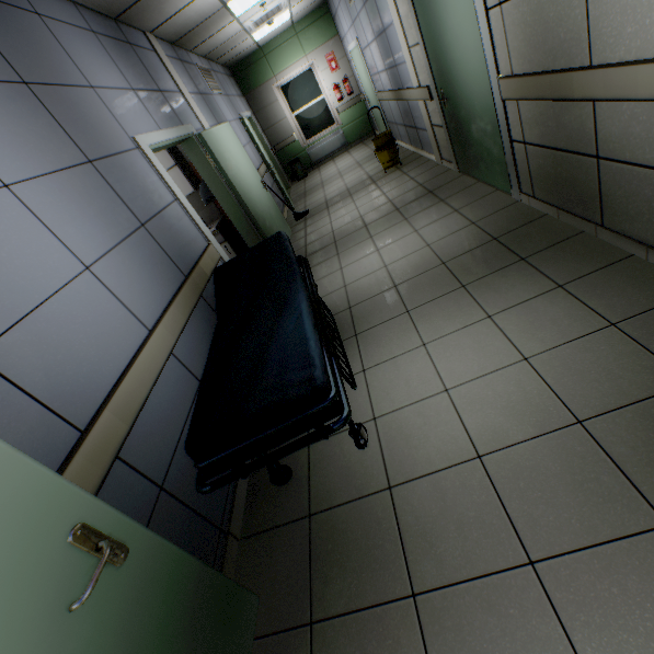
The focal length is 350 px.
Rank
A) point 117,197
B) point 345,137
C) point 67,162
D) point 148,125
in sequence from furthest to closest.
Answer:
point 345,137 > point 148,125 > point 117,197 > point 67,162

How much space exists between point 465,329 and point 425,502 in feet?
4.23

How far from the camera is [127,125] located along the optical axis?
123 inches

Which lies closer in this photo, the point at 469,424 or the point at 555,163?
the point at 469,424

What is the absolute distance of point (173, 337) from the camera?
2320 mm

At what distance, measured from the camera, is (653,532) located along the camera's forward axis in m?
1.27

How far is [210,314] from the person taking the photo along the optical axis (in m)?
3.01

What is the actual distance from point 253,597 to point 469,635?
3.30 ft

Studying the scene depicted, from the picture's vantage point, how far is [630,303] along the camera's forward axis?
6.74ft

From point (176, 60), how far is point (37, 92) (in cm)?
410

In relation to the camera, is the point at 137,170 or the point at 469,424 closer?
the point at 469,424

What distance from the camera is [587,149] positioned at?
2.35 metres

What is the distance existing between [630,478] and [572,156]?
2216mm

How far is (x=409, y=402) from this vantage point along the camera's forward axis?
228 cm

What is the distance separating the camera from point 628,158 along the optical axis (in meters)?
2.06

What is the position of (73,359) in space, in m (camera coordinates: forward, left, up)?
(1.65, 1.19, -0.16)

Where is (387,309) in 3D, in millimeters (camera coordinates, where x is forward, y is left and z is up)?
(3232, -558, 158)

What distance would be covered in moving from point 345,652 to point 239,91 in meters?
11.6

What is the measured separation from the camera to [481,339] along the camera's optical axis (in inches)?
94.6

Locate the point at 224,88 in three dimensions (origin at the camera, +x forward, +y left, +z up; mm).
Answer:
(7909, 2276, 5284)

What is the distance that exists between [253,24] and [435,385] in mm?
7963

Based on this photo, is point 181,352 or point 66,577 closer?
point 66,577

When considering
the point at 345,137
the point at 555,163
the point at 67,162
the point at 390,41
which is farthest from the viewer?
the point at 345,137
